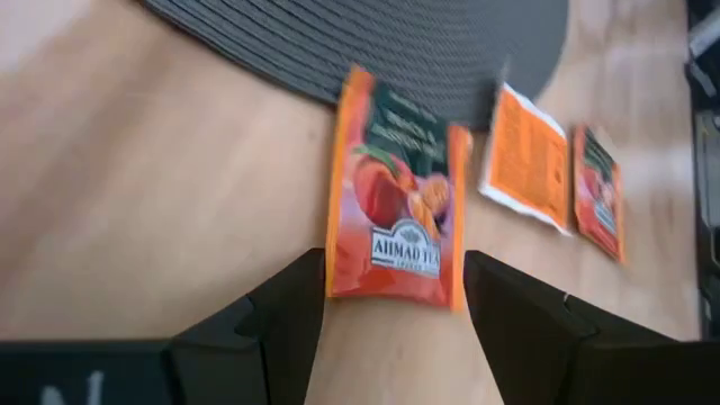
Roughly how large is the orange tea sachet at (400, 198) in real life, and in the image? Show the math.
Physical span ≈ 6.0 cm
Edges: (393, 296), (408, 101)
Apparent span = √((408 - 393)² + (296 - 101)²) = 196 px
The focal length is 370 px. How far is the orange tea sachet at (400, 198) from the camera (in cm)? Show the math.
Distance = focal length · physical span / apparent span = 370 · 6.0 / 196 = 11.3 cm
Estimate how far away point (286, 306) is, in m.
0.072
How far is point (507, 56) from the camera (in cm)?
15.1
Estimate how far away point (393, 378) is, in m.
0.101
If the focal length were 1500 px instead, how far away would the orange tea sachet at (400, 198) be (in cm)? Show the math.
Distance = focal length · physical span / apparent span = 1500 · 6.0 / 196 = 45.9 cm
